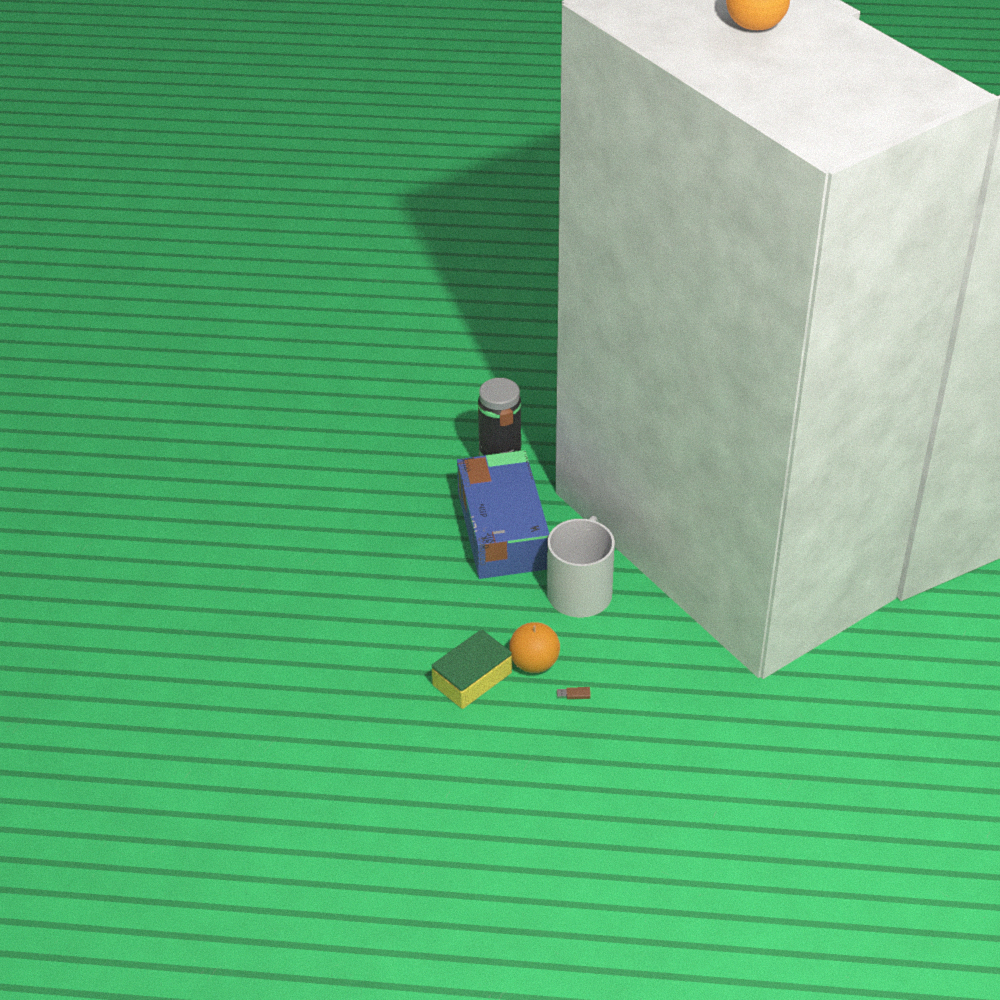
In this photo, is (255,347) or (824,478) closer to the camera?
(824,478)

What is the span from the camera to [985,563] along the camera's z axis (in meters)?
2.421

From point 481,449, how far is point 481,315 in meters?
0.380

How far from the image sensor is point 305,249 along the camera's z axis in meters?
2.973

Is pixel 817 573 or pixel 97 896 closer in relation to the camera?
pixel 97 896

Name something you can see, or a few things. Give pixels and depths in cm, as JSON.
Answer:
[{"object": "box", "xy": [503, 514], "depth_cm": 241.2}, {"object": "plug", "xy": [574, 693], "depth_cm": 226.1}]

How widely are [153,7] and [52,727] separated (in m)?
1.852

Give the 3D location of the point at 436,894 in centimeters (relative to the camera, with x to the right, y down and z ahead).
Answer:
(-7.3, 45.5, 205.5)

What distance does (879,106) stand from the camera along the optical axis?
184.8cm

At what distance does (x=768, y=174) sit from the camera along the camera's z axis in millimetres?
1835

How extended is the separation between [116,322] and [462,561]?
776mm

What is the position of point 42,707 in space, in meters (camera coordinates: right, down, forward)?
(-0.581, 0.264, 2.264)

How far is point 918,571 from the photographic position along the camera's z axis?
2350 mm

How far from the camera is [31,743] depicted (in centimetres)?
222.2

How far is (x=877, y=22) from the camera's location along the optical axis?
349.9 centimetres

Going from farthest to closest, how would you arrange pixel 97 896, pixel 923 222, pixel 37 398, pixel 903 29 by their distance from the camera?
1. pixel 903 29
2. pixel 37 398
3. pixel 97 896
4. pixel 923 222

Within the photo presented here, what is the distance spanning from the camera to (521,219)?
302.8cm

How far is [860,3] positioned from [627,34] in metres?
1.760
